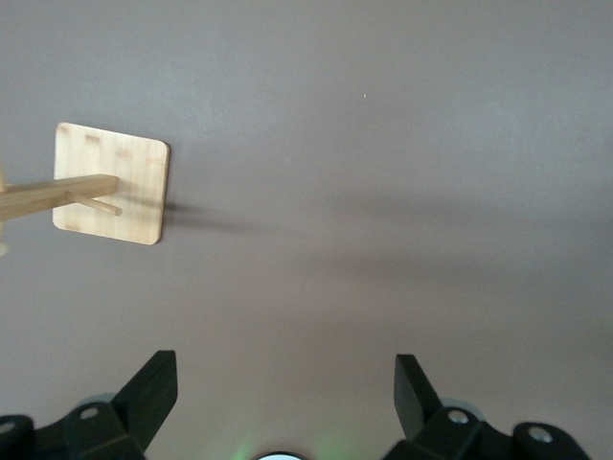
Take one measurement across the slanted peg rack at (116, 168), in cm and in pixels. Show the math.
Physical span ≈ 15.8 cm
Opposite edges: (79, 232), (87, 127)
Span in pixels = √((87 − 79)² + (232 − 127)²) = 105 px
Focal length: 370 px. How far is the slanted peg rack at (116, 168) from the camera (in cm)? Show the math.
Distance = focal length × physical span ÷ span in pixels = 370 × 15.8 ÷ 105 = 55.7 cm
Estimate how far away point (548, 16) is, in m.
0.527
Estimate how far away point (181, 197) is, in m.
0.569
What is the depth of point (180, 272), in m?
0.595
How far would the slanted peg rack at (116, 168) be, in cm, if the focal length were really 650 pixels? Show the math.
Distance = focal length × physical span ÷ span in pixels = 650 × 15.8 ÷ 105 = 97.8 cm
